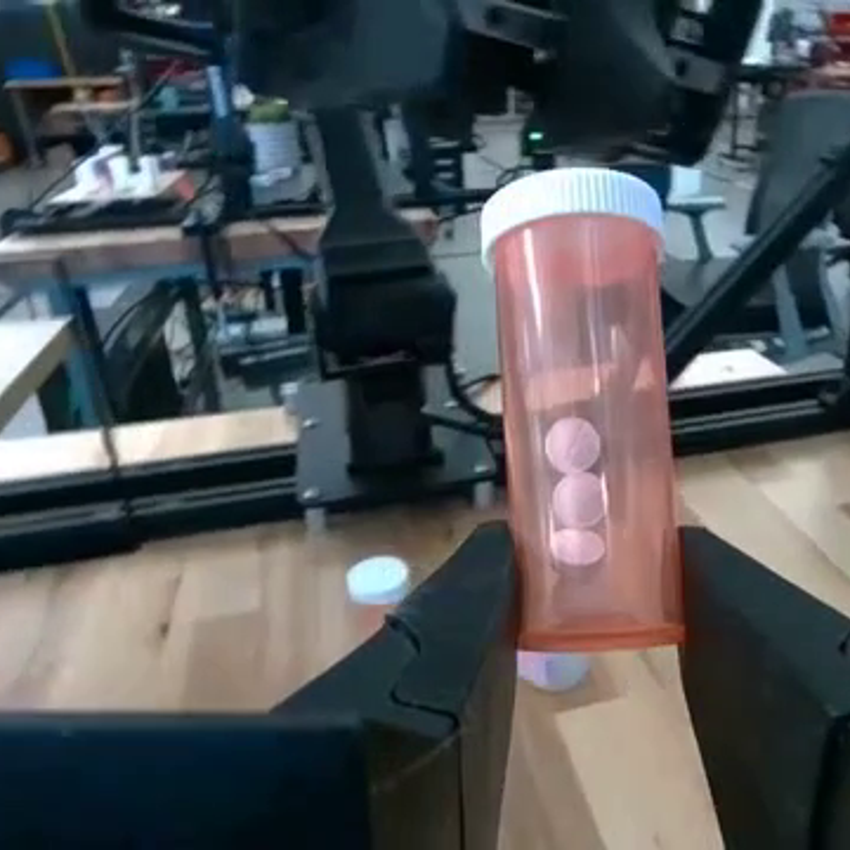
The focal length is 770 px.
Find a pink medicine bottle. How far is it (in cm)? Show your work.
Position in the image: (572, 223)
Endpoints: (569, 168), (592, 647)
Apparent span = √((592 − 569)² + (647 − 168)²) = 480 px
Physical span ≈ 6.5 cm
Depth = focal length × physical span ÷ apparent span = 770 × 6.5 ÷ 480 = 10.4 cm
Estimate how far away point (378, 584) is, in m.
0.33
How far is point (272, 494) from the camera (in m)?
0.48
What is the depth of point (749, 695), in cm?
7.6
